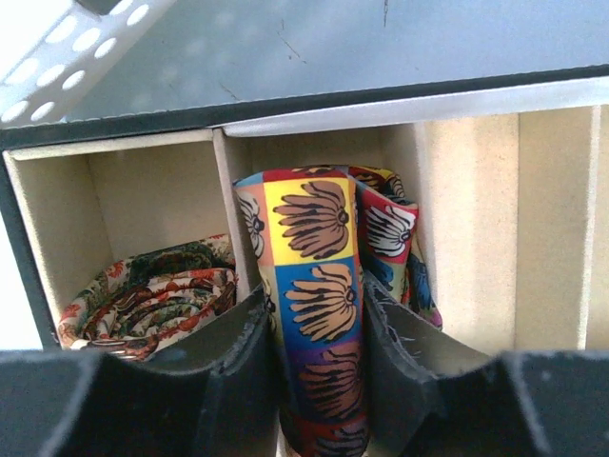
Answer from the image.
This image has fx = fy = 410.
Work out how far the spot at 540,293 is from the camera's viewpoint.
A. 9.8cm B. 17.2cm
B.
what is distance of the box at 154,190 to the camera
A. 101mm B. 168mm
B.
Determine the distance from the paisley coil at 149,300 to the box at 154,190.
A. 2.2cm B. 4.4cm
B.
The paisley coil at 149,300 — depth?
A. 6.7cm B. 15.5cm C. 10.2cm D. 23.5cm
B.
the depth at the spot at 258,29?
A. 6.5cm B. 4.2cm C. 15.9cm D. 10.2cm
C.
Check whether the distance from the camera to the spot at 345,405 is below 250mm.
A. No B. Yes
B.
